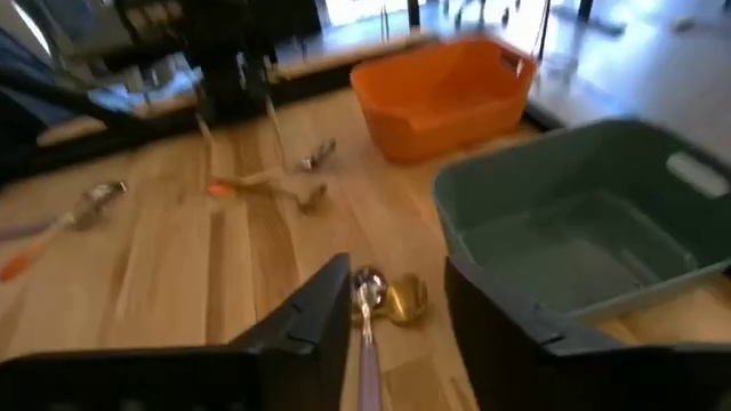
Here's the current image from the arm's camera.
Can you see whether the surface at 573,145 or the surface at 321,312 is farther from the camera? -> surface at 573,145
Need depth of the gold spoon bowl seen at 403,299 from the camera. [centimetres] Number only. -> 29.8
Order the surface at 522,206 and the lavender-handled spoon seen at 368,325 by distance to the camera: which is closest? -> lavender-handled spoon seen at 368,325
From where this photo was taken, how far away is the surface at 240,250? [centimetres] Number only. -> 38.4
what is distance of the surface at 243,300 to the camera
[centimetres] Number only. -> 33.8
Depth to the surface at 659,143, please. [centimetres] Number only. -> 30.2
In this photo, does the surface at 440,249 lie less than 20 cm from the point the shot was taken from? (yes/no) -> No
